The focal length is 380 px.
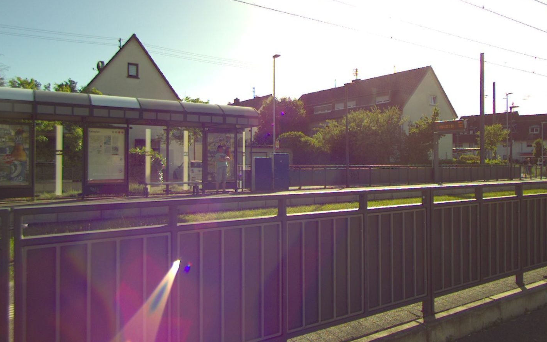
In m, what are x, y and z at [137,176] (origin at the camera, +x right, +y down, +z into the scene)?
(-8.01, 0.29, 22.15)

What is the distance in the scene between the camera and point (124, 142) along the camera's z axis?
12.4 m

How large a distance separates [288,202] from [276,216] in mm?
2931

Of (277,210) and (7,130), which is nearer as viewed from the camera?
(277,210)

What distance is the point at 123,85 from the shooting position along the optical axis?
2609 centimetres

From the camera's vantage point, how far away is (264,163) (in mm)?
15253

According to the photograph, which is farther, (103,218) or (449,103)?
(449,103)

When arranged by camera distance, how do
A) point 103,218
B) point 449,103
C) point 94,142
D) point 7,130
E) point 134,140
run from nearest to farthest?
1. point 103,218
2. point 7,130
3. point 94,142
4. point 134,140
5. point 449,103

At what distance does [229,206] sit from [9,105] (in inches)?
244

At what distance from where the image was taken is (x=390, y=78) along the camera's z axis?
4664 cm

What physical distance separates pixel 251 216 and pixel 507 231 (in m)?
5.82

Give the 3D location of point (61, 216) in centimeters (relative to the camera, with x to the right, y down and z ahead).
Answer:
(-522, 107, 920)

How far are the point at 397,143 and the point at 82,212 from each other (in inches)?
1207

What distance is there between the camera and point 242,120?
42.8ft

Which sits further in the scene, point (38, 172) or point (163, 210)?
point (38, 172)

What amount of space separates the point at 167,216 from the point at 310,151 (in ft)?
93.1

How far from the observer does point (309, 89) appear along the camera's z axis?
6038cm

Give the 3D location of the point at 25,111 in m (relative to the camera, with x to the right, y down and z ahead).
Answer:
(-7.42, -1.71, 10.96)

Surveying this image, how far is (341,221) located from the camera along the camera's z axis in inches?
340

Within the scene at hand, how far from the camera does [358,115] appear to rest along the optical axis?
33939 mm

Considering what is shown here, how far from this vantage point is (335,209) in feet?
33.7

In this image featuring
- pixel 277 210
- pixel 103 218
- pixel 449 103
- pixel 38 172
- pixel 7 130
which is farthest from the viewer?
pixel 449 103

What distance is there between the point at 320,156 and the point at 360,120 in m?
5.10
